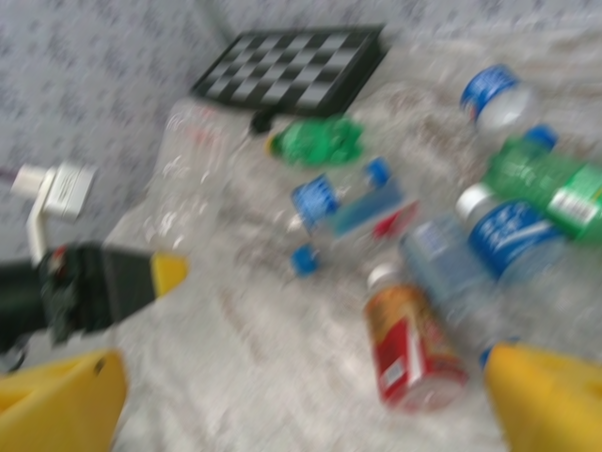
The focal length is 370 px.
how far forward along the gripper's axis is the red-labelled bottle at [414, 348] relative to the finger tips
approximately 14.1 centimetres
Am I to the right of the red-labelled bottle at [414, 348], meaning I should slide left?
nope
